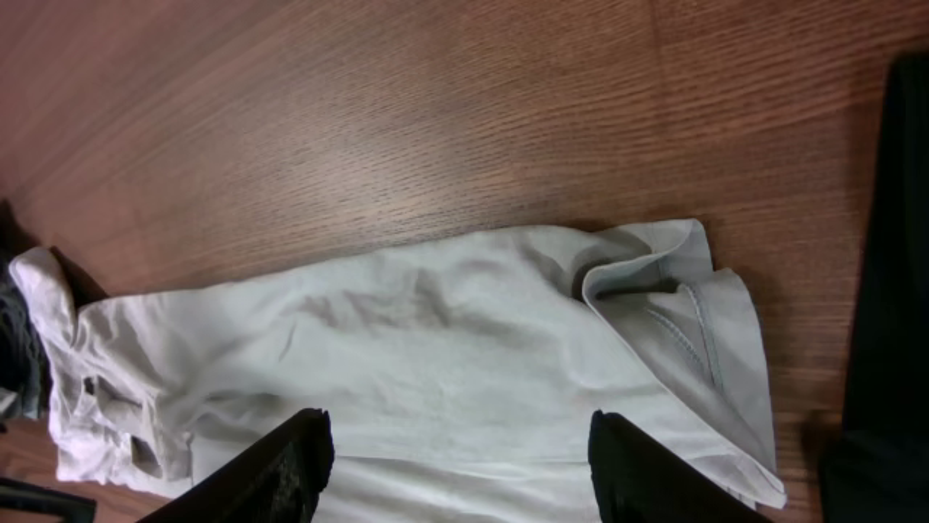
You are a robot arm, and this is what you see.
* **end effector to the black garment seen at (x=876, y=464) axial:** 5.8 cm
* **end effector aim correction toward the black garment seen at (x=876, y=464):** 15.6 cm right; 7.2 cm down
